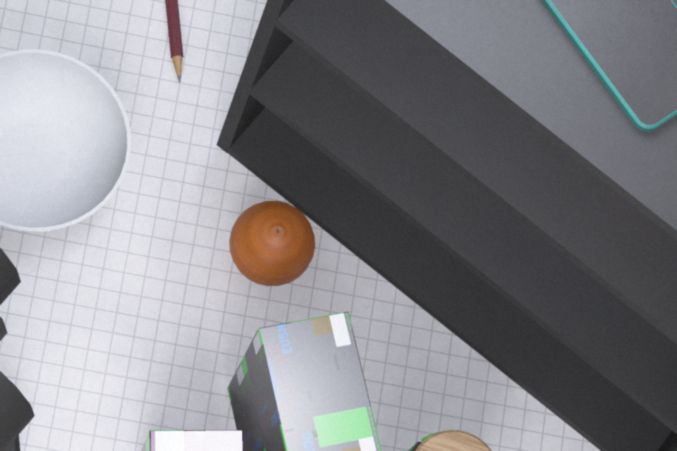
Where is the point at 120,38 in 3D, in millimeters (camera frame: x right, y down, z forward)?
(-180, -154, 1955)

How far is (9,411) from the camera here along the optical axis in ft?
5.60

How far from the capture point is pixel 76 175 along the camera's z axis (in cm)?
190.9

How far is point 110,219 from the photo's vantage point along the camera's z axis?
1.91m

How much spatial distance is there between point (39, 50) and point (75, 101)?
55 mm

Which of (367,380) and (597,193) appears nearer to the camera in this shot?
(597,193)

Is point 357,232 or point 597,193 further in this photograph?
point 357,232

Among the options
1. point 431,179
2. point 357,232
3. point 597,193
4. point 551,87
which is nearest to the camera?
point 551,87

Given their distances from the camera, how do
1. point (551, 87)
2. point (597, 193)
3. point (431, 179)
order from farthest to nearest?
point (431, 179)
point (597, 193)
point (551, 87)

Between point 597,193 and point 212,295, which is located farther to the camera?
point 212,295

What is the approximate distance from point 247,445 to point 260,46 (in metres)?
0.32

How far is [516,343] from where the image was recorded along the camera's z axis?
192.1 cm

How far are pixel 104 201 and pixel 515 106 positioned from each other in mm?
449

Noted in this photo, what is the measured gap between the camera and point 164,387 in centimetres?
187.5

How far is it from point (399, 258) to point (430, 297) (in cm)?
4.0

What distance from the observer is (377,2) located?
1.54m

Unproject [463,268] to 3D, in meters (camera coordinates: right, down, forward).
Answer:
(0.102, 0.035, 1.933)

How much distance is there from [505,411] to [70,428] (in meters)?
0.35

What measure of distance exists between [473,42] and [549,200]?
6.83 inches

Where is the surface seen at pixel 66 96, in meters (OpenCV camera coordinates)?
(-0.219, -0.104, 1.914)

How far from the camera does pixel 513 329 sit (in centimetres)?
192.4

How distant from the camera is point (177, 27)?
1.96 meters

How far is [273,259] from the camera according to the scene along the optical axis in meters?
1.86
